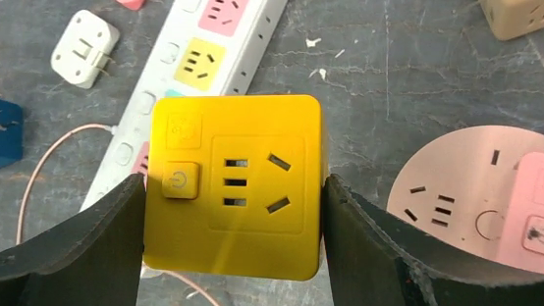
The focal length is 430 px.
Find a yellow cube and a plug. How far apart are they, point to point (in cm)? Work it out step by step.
Yellow cube: at (238, 168), depth ≈ 13.4 cm
Plug: at (87, 40), depth ≈ 38.4 cm
Gap across the image ≈ 16.8 cm
Depth gap = 38.4 − 13.4 = 25.0 cm
Distance = √(gap across the image² + depth gap²) = √(16.8² + 25.0²) = 30.1 cm
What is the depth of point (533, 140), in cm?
20.3
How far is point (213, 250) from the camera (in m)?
0.132
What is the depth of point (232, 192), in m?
0.133
